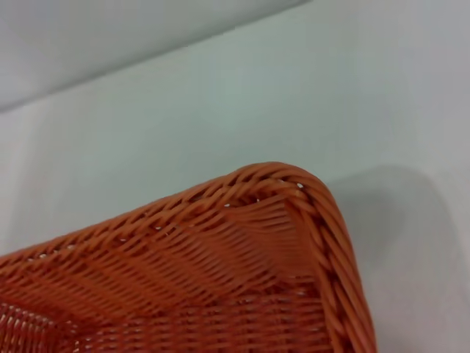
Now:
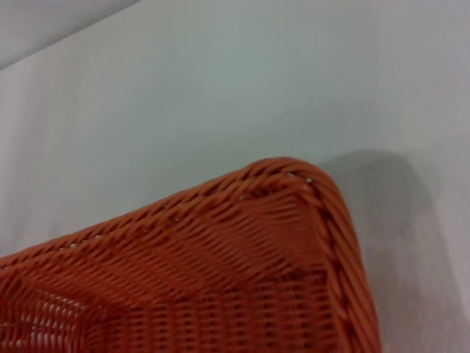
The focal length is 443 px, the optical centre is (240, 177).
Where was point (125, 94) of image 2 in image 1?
[133, 141]
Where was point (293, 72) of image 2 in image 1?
[296, 137]
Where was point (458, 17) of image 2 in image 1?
[448, 103]
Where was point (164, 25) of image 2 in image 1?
[175, 80]
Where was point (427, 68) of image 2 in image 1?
[418, 147]
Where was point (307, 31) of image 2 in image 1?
[310, 101]
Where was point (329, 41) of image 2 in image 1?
[330, 112]
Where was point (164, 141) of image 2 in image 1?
[170, 190]
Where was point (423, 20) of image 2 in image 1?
[416, 102]
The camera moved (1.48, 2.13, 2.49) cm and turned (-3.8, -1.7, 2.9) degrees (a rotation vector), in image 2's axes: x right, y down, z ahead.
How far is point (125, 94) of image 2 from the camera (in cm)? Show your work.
Same point in image 1: (133, 141)
Lens distortion: small
Without the rotation = (133, 141) rotated by (3.8, 1.7, -2.9) degrees = (144, 117)
Parallax in y = 117 - 94 = 23 px
Pixels from centre = 117 - 177 = -60 px
Depth = (focal length * move down - pixels from centre * move ahead) / parallax = (443 * 2.13 - (-60) * 2.49) / 23 = (943.59 - (-149.4)) / 23 = 1092.99 / 23 = 47.5 cm
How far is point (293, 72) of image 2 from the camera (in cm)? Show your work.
Same point in image 1: (296, 137)
Lens distortion: small
Without the rotation = (296, 137) rotated by (3.8, 1.7, -2.9) degrees = (307, 104)
Parallax in y = 104 - 72 = 32 px
Pixels from centre = 104 - 177 = -73 px
Depth = (focal length * move down - pixels from centre * move ahead) / parallax = (443 * 2.13 - (-73) * 2.49) / 32 = (943.59 - (-181.77)) / 32 = 1125.36 / 32 = 35.2 cm
